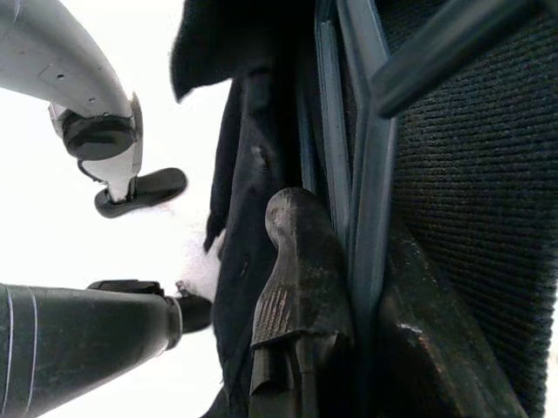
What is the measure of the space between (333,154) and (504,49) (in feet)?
0.137

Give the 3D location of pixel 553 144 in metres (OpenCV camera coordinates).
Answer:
(0.051, -0.011, 0.065)

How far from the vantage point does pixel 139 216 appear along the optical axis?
68.8cm

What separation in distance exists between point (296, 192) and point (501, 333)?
53 millimetres

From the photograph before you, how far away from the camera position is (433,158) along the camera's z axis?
0.275 ft

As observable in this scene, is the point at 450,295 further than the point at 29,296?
No

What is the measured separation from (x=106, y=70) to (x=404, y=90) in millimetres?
335

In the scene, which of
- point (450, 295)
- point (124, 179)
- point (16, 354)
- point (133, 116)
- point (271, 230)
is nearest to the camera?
point (450, 295)

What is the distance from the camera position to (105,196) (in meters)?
0.666

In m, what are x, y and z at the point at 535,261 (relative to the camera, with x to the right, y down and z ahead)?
(0.046, 0.010, 0.063)

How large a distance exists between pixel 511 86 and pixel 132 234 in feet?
2.290

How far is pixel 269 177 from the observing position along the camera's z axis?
121 millimetres

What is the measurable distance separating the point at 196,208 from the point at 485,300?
0.670 metres

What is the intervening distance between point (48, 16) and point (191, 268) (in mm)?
492

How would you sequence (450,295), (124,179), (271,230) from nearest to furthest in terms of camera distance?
(450,295) < (271,230) < (124,179)

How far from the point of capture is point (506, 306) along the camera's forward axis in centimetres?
6.5

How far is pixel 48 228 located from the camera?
0.668 metres

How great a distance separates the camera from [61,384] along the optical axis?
210mm

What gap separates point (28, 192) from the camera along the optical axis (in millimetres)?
683

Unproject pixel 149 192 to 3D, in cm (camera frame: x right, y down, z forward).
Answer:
(-25.7, -2.5, 68.1)

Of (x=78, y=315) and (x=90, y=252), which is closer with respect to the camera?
(x=78, y=315)

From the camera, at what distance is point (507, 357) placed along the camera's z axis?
0.064 metres

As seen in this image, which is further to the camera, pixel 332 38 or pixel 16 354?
pixel 16 354
